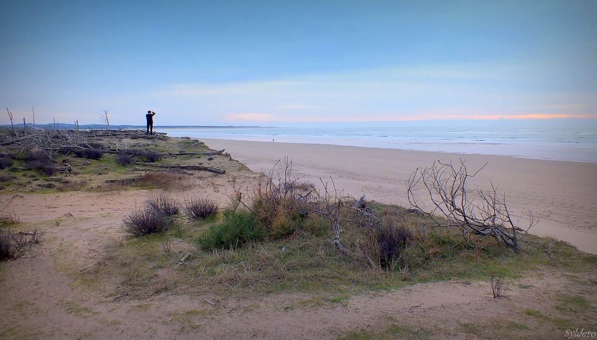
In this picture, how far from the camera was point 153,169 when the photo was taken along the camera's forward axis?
39.1 ft

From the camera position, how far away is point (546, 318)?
316cm

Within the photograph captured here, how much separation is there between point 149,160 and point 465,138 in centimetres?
3595

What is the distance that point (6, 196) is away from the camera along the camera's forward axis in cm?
805

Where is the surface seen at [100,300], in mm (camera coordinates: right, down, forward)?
(-2163, 1430, 3600)

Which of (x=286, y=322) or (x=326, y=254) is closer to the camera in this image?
(x=286, y=322)

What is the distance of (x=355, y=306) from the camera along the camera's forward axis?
3.47 meters

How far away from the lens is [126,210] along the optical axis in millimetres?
7359

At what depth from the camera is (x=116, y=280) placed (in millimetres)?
4066

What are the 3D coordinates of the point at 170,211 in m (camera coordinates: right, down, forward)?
(-2.58, 0.85, 6.68)

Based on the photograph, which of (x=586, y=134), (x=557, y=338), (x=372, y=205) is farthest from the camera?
(x=586, y=134)

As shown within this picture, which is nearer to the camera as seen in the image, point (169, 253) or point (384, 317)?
point (384, 317)

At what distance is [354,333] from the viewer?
9.88 ft

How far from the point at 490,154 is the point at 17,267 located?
76.0 ft

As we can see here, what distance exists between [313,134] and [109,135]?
1585 inches

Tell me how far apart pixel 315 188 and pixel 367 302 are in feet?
23.7

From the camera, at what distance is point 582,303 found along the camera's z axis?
343 cm

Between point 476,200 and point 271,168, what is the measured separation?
8.72 metres

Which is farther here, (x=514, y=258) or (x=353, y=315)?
(x=514, y=258)

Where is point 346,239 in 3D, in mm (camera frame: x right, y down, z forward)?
(778, 1120, 5348)

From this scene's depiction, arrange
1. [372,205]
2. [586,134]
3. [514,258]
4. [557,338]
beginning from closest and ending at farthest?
[557,338] < [514,258] < [372,205] < [586,134]

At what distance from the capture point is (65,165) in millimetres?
11508

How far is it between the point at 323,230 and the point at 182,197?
187 inches
